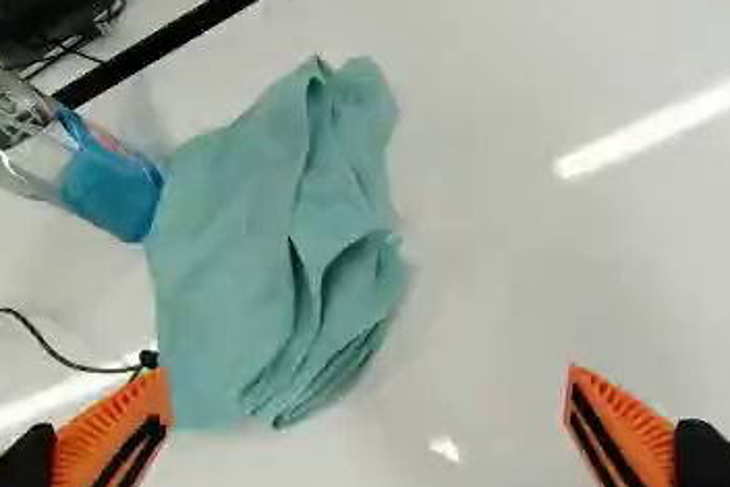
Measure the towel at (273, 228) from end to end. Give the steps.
Real span ≈ 24.3 cm
Edge pixels: (265, 91), (285, 428)
Span in pixels = √((285 − 265)² + (428 − 91)²) = 338 px
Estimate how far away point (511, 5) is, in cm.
37.1
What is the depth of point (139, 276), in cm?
39.8
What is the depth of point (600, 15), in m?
0.35
